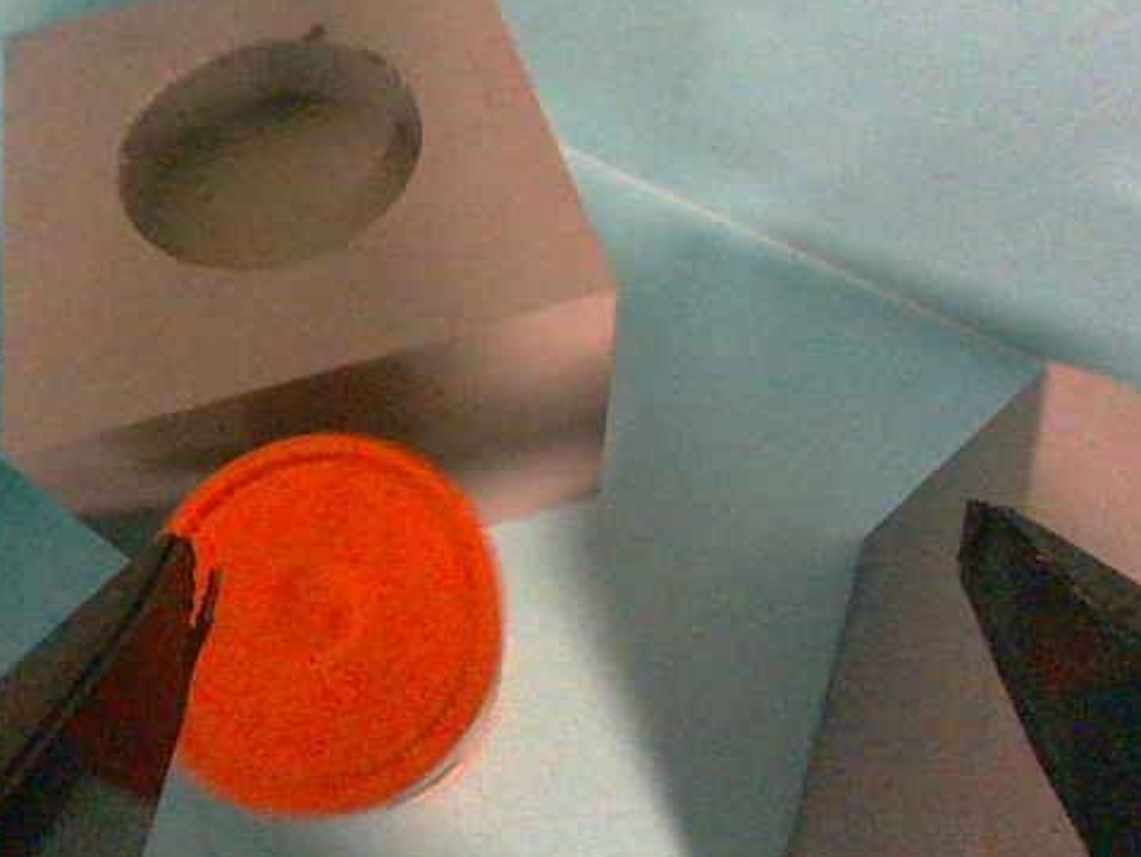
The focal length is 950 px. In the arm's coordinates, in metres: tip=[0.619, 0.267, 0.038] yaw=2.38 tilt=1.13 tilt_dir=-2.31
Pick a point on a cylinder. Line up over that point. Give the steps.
Cylinder: pixel (332, 617)
Going straight down, the gripper lands at: (529, 746)
Gap right in the picture ≈ -0.025 m
Gap up in the picture ≈ -0.002 m
Picture right, in the arm's axes = (cos(yaw), sin(yaw)) = (cos(2.38), sin(2.38)) = (-0.724, 0.690)
Picture up, in the arm's axes = (-sin(yaw), cos(yaw)) = (-0.690, -0.724)
Move = gap right × picture right + gap up × picture up = -0.025 × (-0.724, 0.690) + (-0.002) × (-0.690, -0.724) = (0.019, -0.016) m
Goal = tip + move = (0.619, 0.267) + (0.019, -0.016) = (0.638, 0.251) m
Distance to move = √(0.019² + (-0.016)²) = 0.025 m
Lined up before the move (within 0.02 m)? 0.025 ≥ 0.02, so no
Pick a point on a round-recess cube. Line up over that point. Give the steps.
Round-recess cube: pixel (297, 247)
Going straight down, the gripper lands at: (529, 746)
Gap right in the picture ≈ -0.037 m
Gap up in the picture ≈ 0.061 m
Picture right, in the arm's axes = (cos(yaw), sin(yaw)) = (cos(2.38), sin(2.38)) = (-0.724, 0.690)
Picture up, in the arm's axes = (-sin(yaw), cos(yaw)) = (-0.690, -0.724)
Move = gap right × picture right + gap up × picture up = -0.037 × (-0.724, 0.690) + 0.061 × (-0.690, -0.724) = (-0.015, -0.070) m
Goal = tip + move = (0.619, 0.267) + (-0.015, -0.070) = (0.604, 0.197) m
Distance to move = √((-0.015)² + (-0.070)²) = 0.072 m
Lined up before the move (within 0.02 m)? 0.072 ≥ 0.02, so no
